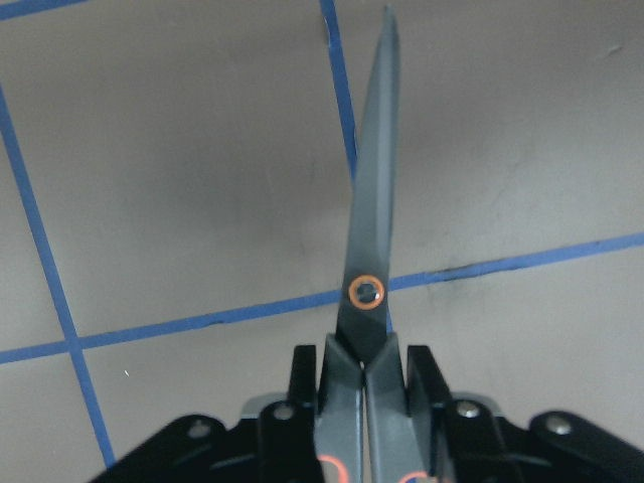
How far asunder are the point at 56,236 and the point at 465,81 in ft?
0.99

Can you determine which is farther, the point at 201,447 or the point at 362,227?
the point at 362,227

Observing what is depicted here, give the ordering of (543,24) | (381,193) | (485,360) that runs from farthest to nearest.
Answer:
(485,360) > (543,24) > (381,193)

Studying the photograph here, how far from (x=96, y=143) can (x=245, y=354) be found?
0.18 m

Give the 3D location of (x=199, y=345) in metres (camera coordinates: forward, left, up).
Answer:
(0.348, 0.097, -0.078)

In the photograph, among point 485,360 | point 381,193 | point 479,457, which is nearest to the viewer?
point 479,457

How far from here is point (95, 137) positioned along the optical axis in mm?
319

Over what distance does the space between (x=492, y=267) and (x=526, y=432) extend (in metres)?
0.24

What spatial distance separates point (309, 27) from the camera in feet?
1.00

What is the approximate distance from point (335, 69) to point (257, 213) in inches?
4.34

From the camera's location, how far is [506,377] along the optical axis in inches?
13.88

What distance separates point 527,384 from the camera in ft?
1.16

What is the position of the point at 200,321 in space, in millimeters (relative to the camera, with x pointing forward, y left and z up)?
(345, 95, -59)

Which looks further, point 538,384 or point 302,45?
point 538,384

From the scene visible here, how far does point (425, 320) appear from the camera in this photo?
34.4 centimetres

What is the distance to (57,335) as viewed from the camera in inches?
13.70

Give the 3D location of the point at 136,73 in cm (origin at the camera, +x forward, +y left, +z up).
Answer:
(31.1, 12.8, 11.1)

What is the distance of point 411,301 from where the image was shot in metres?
0.34

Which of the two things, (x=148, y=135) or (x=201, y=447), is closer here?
(x=201, y=447)

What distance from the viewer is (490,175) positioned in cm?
32.3

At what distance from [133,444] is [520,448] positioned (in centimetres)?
34.5

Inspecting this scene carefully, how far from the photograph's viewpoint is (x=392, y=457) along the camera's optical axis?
135 millimetres

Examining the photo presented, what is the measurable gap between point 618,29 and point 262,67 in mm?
234
